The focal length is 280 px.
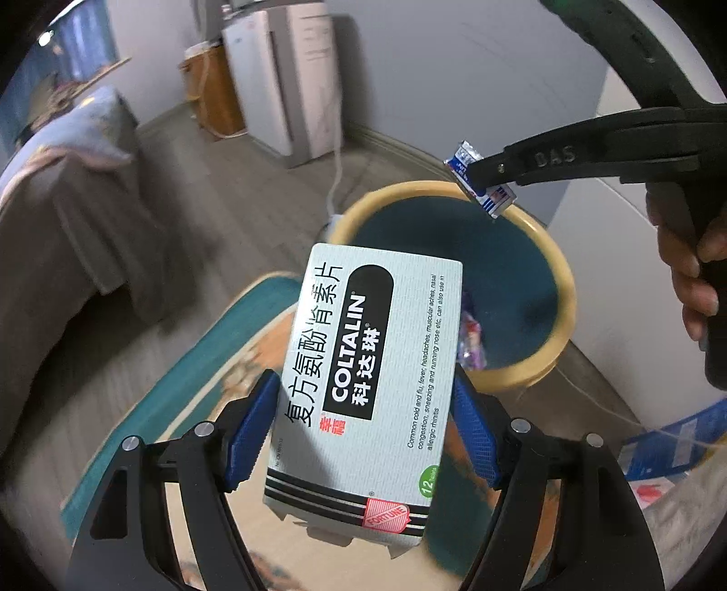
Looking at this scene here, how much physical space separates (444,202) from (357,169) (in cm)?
57.3

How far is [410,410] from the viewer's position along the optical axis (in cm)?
9.3

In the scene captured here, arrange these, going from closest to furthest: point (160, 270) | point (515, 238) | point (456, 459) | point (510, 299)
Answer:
1. point (456, 459)
2. point (515, 238)
3. point (510, 299)
4. point (160, 270)

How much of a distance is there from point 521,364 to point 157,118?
3219 millimetres

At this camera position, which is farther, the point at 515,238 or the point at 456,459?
the point at 515,238

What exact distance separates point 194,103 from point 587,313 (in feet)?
5.916

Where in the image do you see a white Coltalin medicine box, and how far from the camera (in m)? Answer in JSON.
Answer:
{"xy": [368, 378], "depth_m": 0.099}

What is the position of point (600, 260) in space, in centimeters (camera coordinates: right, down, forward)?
(37.8, -6.3, 32.7)

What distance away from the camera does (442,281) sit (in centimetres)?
11.2

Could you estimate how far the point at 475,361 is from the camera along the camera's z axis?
0.375m

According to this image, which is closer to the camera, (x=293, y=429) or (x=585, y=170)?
(x=585, y=170)

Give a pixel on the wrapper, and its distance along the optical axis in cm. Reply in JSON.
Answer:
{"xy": [464, 159], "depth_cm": 16.3}

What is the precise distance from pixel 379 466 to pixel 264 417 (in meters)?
0.044

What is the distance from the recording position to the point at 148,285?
0.513 meters

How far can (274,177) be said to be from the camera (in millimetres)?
819

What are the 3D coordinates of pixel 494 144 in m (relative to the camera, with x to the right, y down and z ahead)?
(0.304, -0.362, 0.528)

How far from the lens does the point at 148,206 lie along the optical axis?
2.726 ft

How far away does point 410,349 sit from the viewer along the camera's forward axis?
102 mm

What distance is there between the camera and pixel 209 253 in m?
0.644
